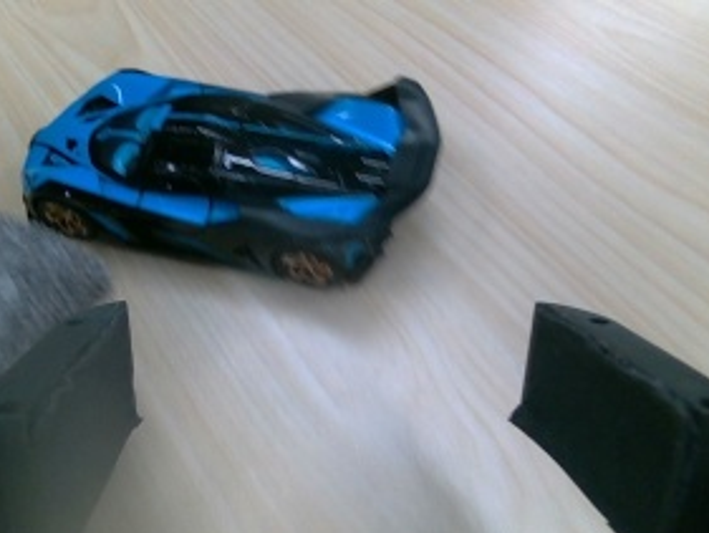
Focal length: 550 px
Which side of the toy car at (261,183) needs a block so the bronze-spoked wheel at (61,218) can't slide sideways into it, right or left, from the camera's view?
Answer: left
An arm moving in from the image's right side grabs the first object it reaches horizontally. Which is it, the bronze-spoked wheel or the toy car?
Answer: the toy car
